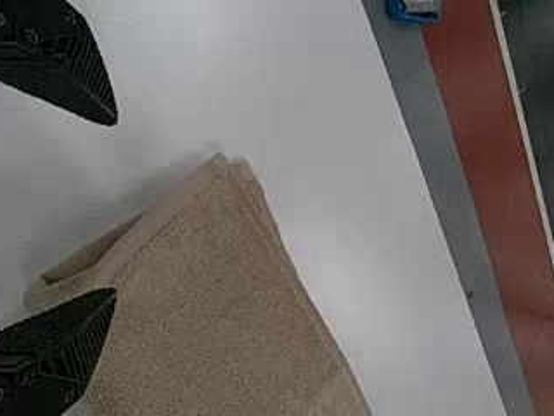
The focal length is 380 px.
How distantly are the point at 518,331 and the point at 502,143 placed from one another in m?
1.23

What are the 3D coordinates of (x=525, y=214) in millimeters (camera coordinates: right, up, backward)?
(1681, -41, -2600)

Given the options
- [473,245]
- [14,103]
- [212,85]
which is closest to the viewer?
[14,103]

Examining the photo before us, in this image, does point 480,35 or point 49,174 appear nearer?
point 49,174

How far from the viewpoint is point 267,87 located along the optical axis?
297mm

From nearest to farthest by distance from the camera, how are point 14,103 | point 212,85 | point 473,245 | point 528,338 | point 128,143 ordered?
1. point 14,103
2. point 128,143
3. point 212,85
4. point 473,245
5. point 528,338

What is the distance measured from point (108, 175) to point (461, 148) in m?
2.19

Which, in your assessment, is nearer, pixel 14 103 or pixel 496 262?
pixel 14 103

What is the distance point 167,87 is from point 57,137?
7.7 cm

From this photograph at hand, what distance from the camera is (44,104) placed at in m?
0.20

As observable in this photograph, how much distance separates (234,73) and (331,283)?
19.5 cm

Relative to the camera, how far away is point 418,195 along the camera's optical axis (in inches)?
16.56

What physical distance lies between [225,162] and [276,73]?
90mm

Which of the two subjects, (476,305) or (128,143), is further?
(476,305)

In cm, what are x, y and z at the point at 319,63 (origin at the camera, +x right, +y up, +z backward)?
(3.7, 12.8, -33.3)

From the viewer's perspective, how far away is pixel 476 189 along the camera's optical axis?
2.18 m

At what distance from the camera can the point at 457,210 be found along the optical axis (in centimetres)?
204.6

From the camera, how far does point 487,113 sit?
7.474 feet

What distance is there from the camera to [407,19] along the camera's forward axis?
5.679 ft

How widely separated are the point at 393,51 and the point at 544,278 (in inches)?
83.78

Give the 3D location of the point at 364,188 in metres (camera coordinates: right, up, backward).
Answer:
(0.084, 0.019, -0.366)

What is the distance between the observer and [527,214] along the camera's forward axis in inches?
102.89

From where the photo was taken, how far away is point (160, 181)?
0.24m
